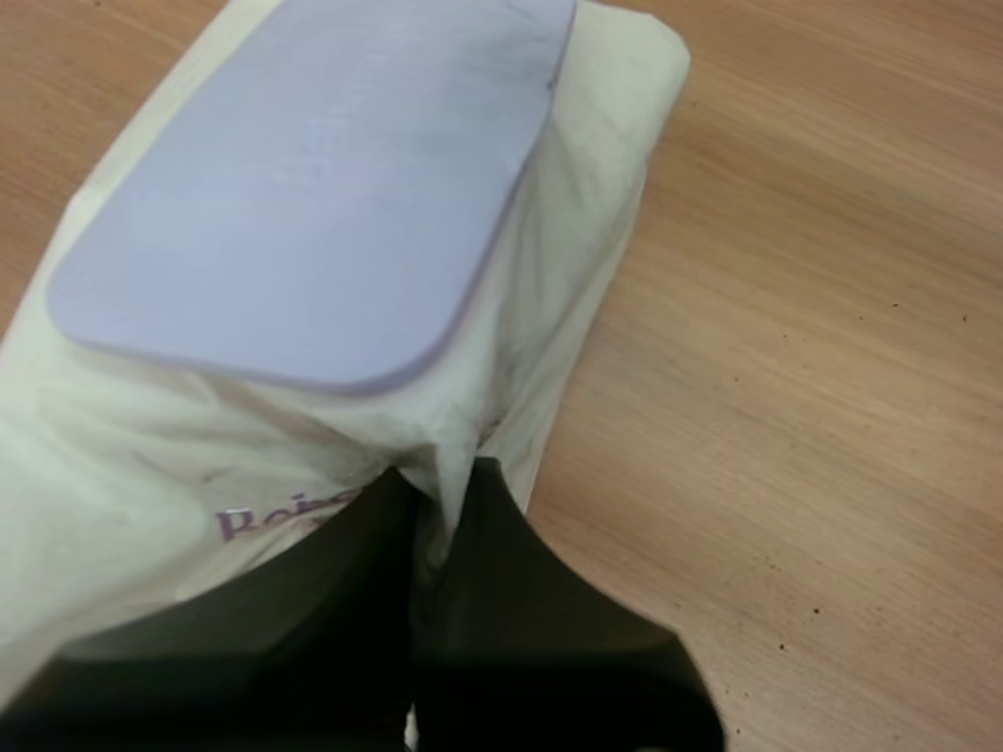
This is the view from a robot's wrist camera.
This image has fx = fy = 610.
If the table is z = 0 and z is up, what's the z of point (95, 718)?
Roughly 110 millimeters.
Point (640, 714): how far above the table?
Roughly 110 millimeters.
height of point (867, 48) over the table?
Roughly 0 millimeters.
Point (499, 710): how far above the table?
Roughly 108 millimeters.
